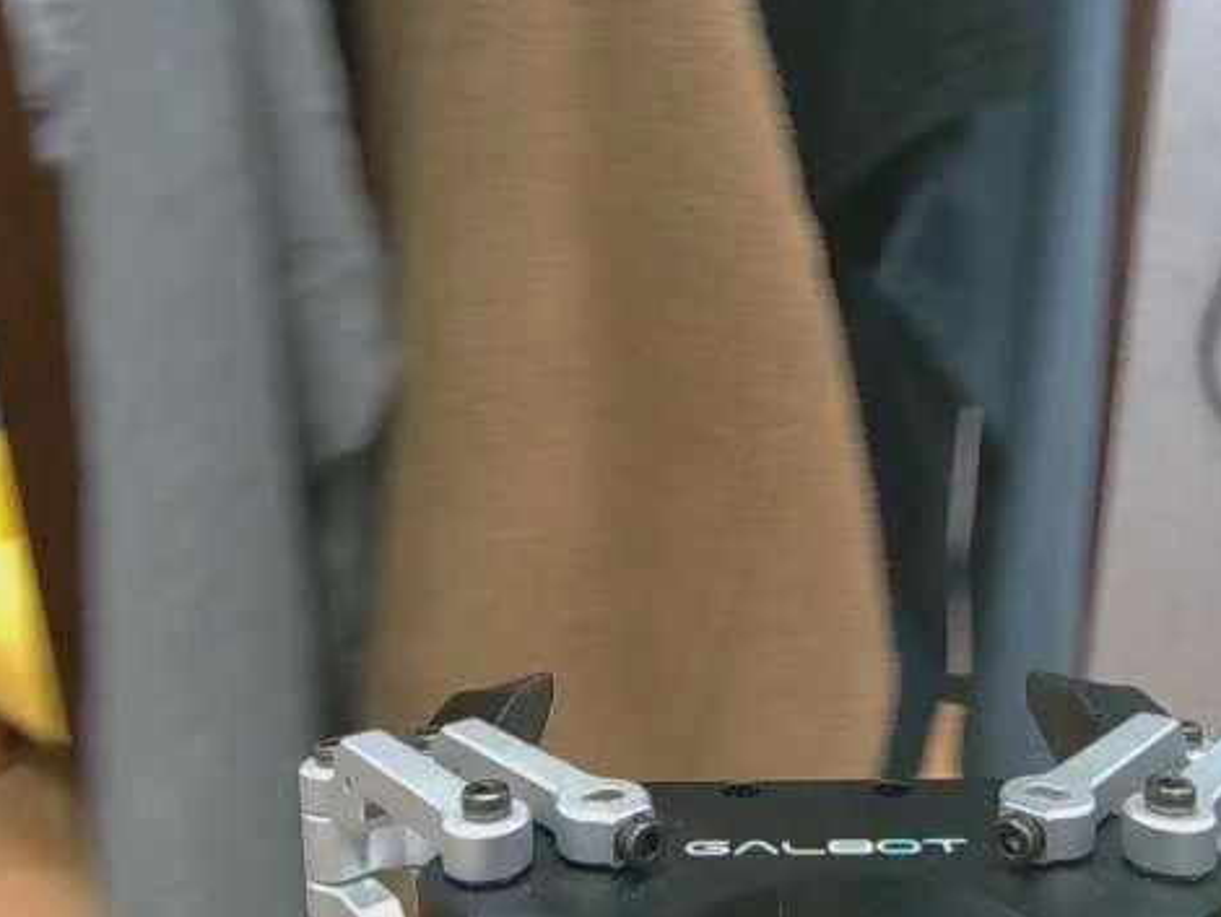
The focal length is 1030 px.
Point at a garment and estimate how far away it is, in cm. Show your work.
Position in the image: (229, 294)
Edge pixels: (85, 449), (375, 437)
Span in the image = √((375 - 85)² + (449 - 437)²) = 290 px
Actual span ≈ 6.6 cm
Distance from the camera = focal length · actual span / span in the image = 1030 · 6.6 / 290 = 23.4 cm
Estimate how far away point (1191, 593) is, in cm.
163.0
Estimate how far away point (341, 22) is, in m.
0.271
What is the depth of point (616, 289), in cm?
26.8
